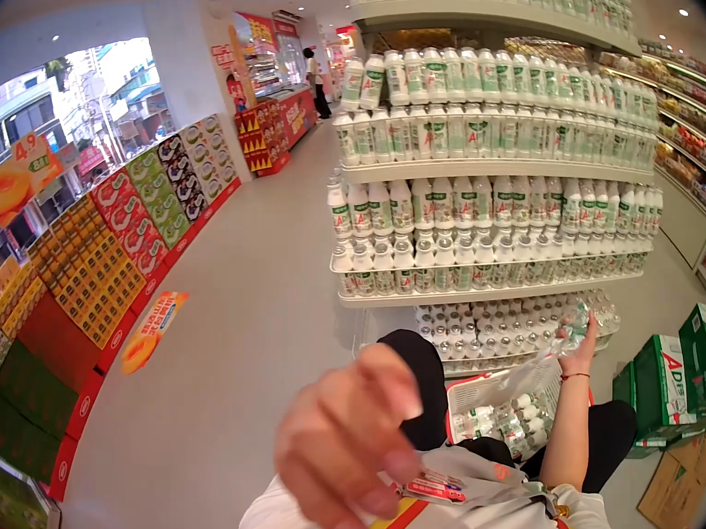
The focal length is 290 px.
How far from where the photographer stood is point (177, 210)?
2015 mm

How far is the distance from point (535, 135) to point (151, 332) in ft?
6.834

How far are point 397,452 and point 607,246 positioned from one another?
86.0 cm

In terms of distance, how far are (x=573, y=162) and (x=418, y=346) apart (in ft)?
1.835

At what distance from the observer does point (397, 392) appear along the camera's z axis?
101 millimetres

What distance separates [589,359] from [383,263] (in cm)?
51.5

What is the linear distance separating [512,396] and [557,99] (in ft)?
2.939

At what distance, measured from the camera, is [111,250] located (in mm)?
1386

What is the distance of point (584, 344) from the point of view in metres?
0.374

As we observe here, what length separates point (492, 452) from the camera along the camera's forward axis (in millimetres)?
418

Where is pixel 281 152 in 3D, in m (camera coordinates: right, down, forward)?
(-0.832, -1.312, 3.063)

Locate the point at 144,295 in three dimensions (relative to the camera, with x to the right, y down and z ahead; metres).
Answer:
(-1.531, 0.217, 1.675)

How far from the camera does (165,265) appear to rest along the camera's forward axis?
1.917 m

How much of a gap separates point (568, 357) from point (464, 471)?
289 millimetres

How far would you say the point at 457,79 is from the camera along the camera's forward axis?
431 millimetres

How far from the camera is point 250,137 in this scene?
8.698 ft

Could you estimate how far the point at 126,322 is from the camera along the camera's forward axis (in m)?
1.462

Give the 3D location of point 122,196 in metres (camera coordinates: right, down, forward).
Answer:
(-1.602, -0.484, 1.454)
